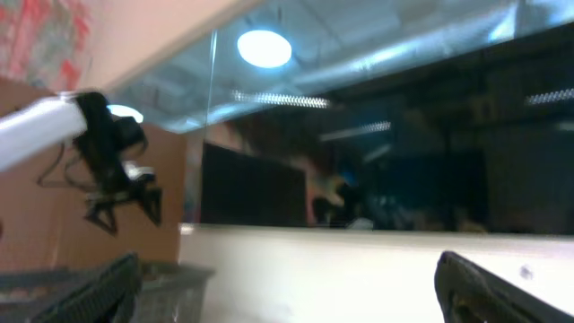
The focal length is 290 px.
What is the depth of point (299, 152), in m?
0.964
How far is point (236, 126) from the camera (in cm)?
117.9
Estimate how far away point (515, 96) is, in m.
0.628
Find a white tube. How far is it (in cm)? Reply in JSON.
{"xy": [37, 126], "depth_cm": 41.5}
